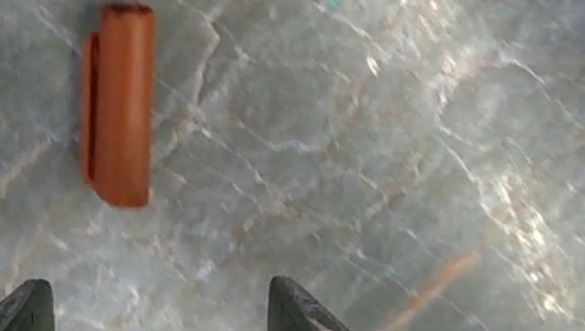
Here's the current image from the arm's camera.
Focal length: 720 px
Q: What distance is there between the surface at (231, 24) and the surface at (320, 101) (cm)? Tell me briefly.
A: I'd say 2.8cm.
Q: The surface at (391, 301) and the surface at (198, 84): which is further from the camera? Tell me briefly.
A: The surface at (391, 301) is the more distant one.
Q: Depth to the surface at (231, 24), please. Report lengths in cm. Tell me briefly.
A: Maybe 15.3cm.
